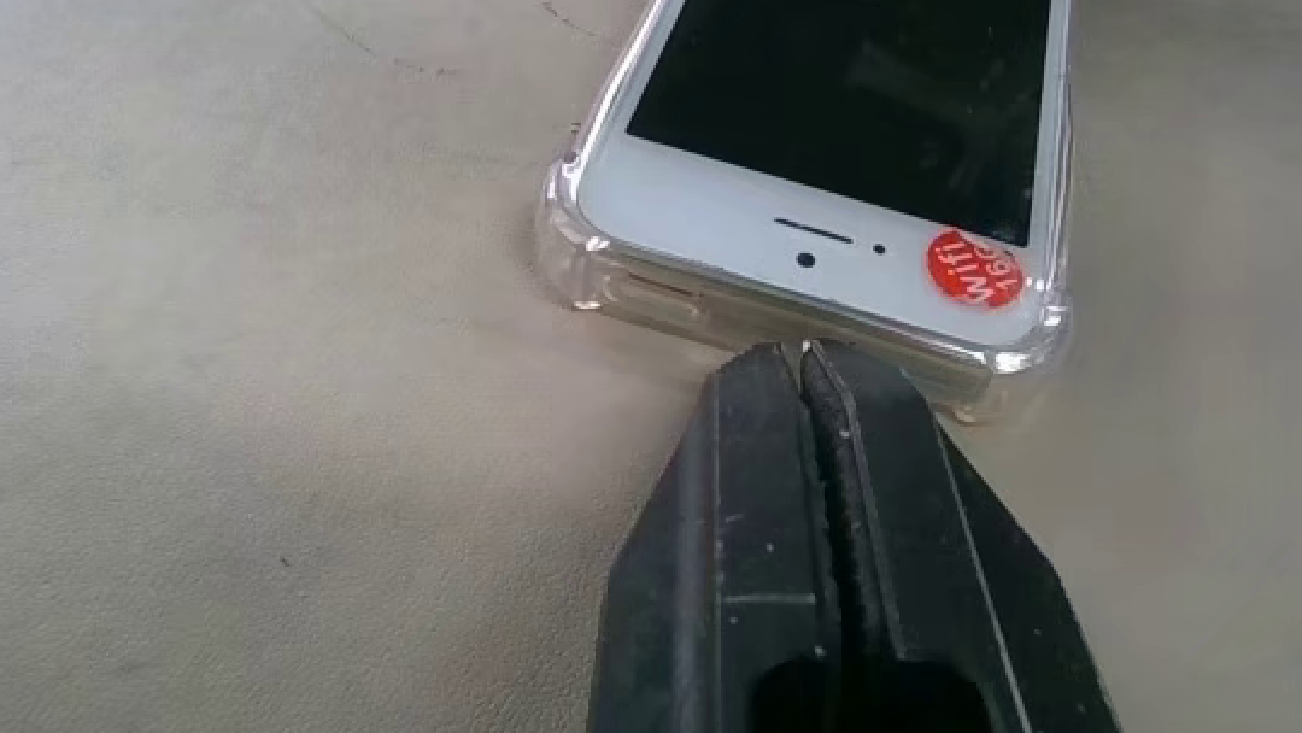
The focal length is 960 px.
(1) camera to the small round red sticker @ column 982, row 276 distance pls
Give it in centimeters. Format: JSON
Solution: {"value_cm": 11.2}
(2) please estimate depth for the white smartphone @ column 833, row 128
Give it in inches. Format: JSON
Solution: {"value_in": 4.8}
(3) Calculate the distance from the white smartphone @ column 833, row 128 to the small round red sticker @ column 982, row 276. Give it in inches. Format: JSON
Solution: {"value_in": 1.1}
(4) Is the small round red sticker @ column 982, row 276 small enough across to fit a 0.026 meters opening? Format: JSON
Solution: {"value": true}
